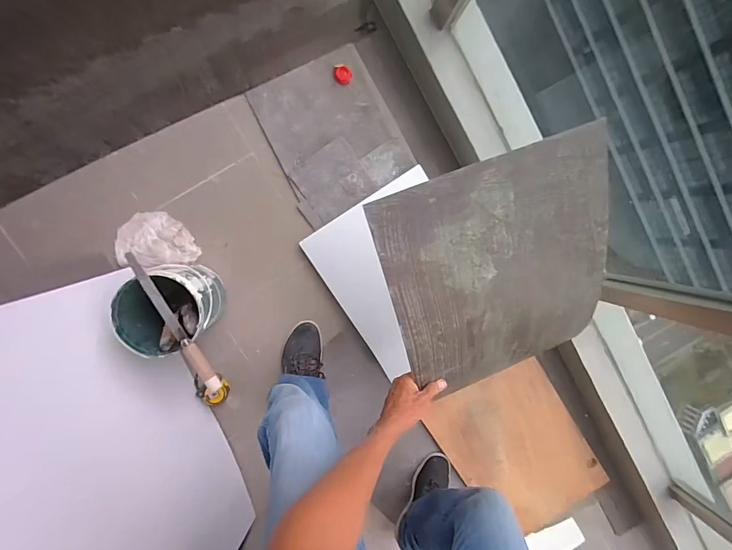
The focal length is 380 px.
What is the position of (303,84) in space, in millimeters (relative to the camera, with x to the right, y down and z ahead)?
(-145, -446, 881)

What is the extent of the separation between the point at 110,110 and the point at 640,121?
1.10 m

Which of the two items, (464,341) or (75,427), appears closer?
(464,341)

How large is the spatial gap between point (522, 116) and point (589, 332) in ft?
1.71

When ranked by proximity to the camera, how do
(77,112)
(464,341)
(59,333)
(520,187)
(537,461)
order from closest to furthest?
(520,187) → (464,341) → (59,333) → (77,112) → (537,461)

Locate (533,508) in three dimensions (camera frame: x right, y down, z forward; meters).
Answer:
(0.477, 0.665, 1.074)

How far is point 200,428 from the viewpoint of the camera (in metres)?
0.92

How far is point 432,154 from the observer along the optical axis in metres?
0.96

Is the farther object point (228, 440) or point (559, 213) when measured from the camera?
point (228, 440)

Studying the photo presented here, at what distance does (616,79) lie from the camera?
79.3 centimetres

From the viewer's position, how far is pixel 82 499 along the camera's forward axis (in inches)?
27.64

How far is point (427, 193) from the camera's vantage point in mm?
485

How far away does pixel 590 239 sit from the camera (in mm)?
570

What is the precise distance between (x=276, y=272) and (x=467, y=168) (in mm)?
611

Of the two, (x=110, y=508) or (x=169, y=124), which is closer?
(x=110, y=508)

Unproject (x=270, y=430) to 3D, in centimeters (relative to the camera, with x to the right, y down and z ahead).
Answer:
(-13.9, 22.7, 55.1)

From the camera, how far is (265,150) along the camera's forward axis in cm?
89.6

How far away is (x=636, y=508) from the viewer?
1030 millimetres

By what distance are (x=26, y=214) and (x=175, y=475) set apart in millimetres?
678

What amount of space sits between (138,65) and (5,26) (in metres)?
0.19

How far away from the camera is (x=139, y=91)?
790mm

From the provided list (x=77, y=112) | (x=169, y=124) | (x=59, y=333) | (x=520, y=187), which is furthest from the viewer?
(x=169, y=124)

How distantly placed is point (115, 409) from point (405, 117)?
92.6cm
